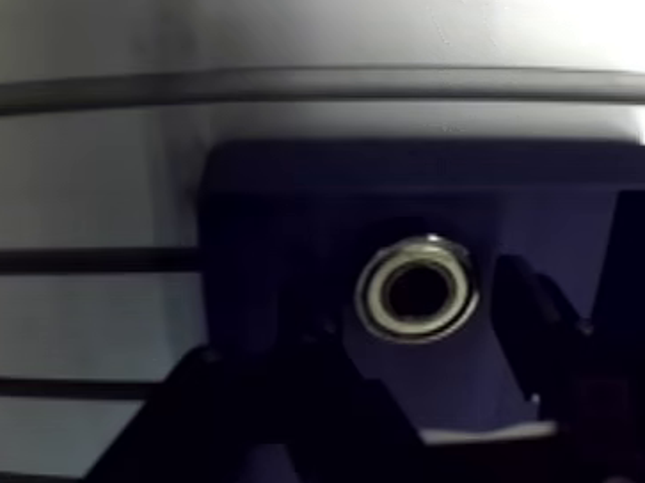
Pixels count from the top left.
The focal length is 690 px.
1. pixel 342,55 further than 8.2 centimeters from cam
Yes.
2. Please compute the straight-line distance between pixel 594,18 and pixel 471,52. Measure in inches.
My estimate is 1.4 inches.
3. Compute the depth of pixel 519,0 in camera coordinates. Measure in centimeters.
About 15.8 centimeters from the camera.
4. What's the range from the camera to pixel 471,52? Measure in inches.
6.5 inches, roughly.
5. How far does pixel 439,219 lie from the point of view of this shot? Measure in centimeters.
Around 18.1 centimeters.
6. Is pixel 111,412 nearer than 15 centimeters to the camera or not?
No.
